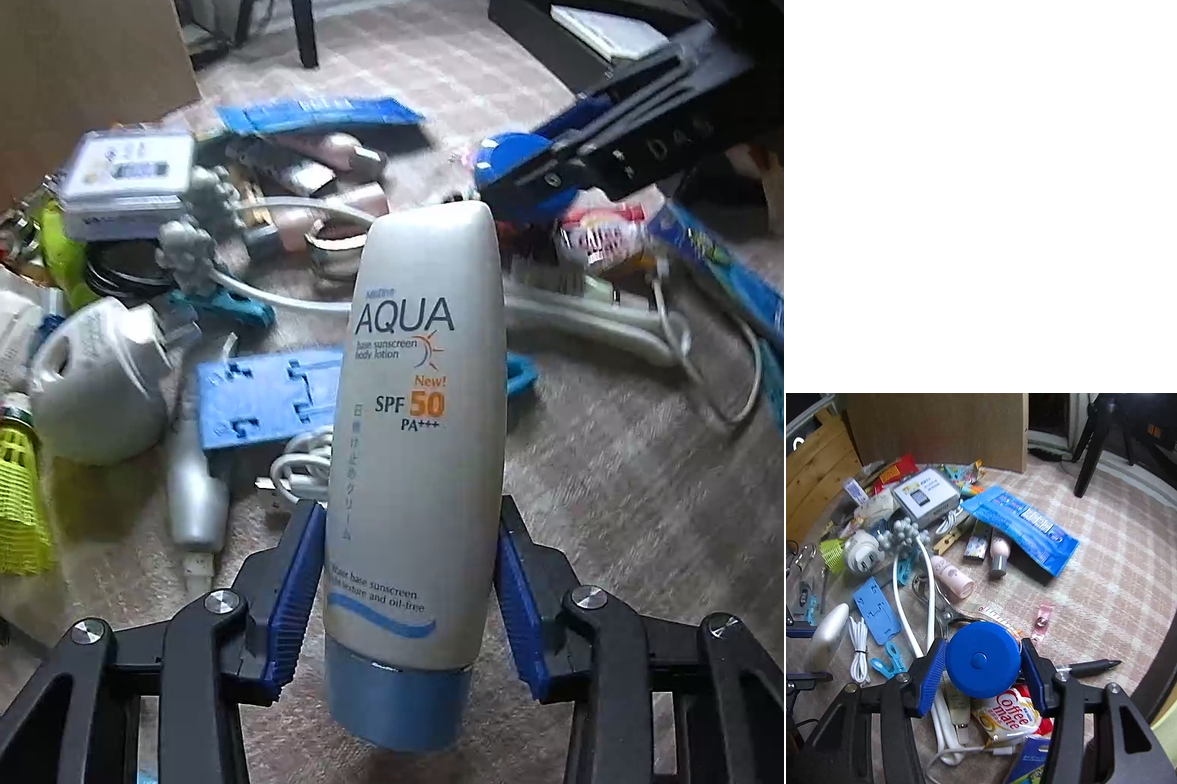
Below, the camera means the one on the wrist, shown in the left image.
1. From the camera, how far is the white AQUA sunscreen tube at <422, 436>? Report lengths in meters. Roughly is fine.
The depth is 0.10 meters.
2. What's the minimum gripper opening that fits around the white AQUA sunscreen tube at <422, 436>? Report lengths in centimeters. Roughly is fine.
I'd put it at 4 centimeters.
